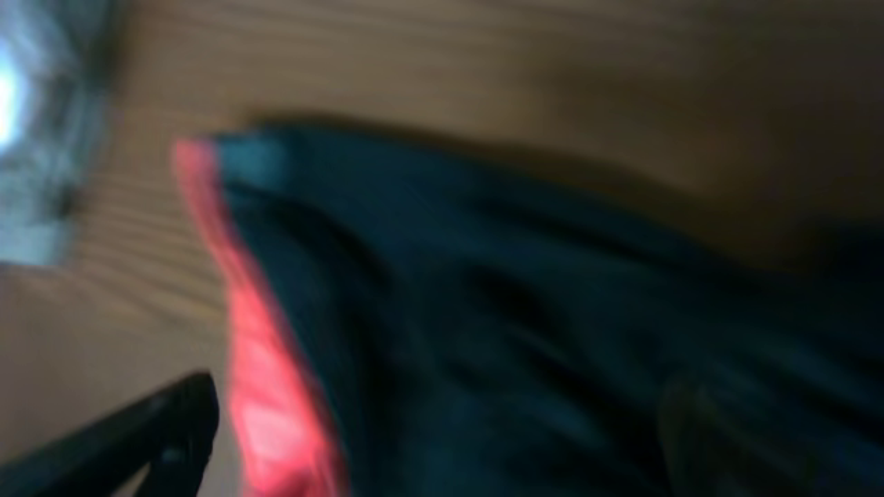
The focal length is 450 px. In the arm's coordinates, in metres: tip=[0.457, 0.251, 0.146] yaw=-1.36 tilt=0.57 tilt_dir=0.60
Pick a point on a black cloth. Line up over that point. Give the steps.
Black cloth: pixel (504, 312)
Spot straight below the gripper: (505, 337)
Error right in the picture ≈ 0.000 m
Error up in the picture ≈ 0.013 m
Picture right, in the arm's axes = (cos(yaw), sin(yaw)) = (cos(-1.36), sin(-1.36)) = (0.209, -0.978)
Picture up, in the arm's axes = (-sin(yaw), cos(yaw)) = (0.978, 0.209)
Move = error right · picture right + error up · picture up = 0.000 · (0.209, -0.978) + 0.013 · (0.978, 0.209) = (0.013, 0.003) m
Goal = tip + move = (0.457, 0.251) + (0.013, 0.003) = (0.470, 0.254) m
Distance to move = √(0.013² + 0.003²) = 0.013 m
Already lined up (within 0.02 m)? 0.013 < 0.02, so yes
